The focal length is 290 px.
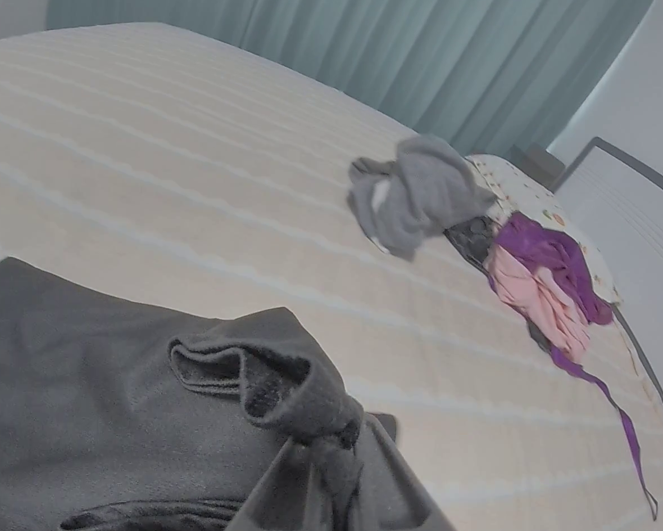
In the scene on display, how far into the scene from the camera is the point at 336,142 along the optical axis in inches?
22.43

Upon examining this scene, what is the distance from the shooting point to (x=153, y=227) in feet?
0.762

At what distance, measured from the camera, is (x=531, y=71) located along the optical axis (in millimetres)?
1091

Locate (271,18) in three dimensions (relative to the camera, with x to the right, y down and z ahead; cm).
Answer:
(-30.0, -119.9, 115.2)

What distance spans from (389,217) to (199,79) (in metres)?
0.533

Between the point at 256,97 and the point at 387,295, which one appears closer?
the point at 387,295

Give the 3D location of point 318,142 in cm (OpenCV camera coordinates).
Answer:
(-2.6, -23.2, 52.4)

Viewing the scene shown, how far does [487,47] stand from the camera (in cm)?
107.3

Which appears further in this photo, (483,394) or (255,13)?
(255,13)

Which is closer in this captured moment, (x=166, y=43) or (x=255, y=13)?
(x=166, y=43)

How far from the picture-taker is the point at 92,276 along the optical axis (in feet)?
0.584

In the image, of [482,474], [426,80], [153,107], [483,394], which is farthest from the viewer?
[426,80]

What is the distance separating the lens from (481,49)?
1.087 metres

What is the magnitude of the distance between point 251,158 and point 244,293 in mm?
229

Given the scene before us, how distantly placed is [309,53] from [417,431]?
5.170 feet

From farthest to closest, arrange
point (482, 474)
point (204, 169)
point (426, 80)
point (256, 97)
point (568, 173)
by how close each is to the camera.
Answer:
1. point (426, 80)
2. point (568, 173)
3. point (256, 97)
4. point (204, 169)
5. point (482, 474)

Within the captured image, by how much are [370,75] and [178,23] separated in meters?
1.077

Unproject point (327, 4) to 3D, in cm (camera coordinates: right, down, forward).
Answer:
(-2.6, -121.7, 108.3)

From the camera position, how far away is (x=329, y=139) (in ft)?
1.842

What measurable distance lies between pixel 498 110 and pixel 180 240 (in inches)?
64.19

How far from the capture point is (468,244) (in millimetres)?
459

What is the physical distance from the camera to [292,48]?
4.054 ft
